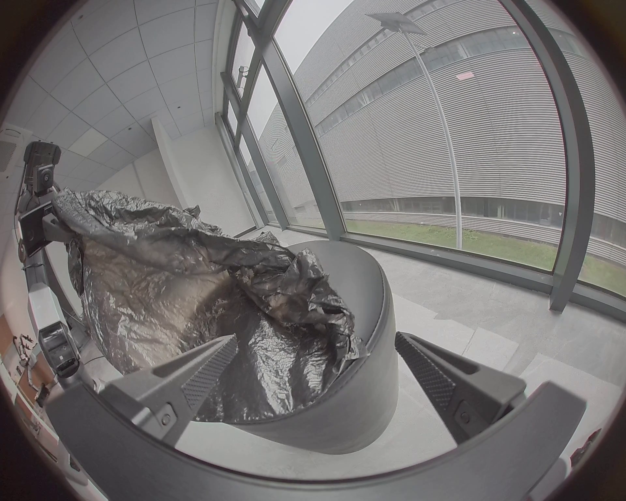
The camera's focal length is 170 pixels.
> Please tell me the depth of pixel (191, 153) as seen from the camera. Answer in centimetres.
242.3
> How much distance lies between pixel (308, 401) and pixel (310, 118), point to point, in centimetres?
142.7
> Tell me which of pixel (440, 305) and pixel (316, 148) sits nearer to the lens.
pixel (440, 305)
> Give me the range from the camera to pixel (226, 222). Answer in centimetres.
300.6
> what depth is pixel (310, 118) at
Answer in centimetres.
103.6
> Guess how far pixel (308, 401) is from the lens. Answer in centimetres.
9.0
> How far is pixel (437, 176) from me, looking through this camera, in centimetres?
59.1
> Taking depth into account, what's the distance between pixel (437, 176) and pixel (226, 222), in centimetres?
329.8
